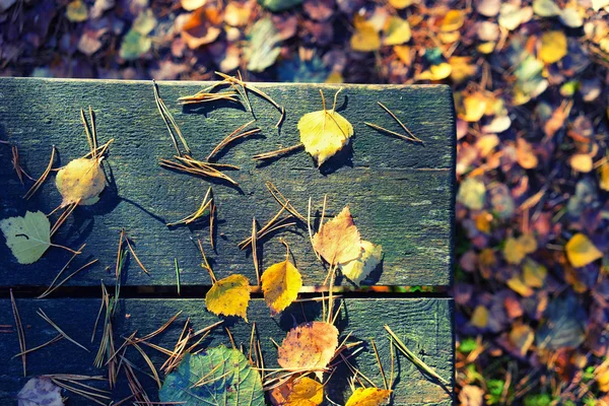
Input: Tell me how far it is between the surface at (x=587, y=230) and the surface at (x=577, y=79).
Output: approximately 12.9 cm
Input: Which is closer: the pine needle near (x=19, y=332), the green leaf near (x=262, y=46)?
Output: the pine needle
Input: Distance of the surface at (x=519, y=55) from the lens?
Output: approximately 51.1 cm
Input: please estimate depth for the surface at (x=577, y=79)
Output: approximately 51.3 cm
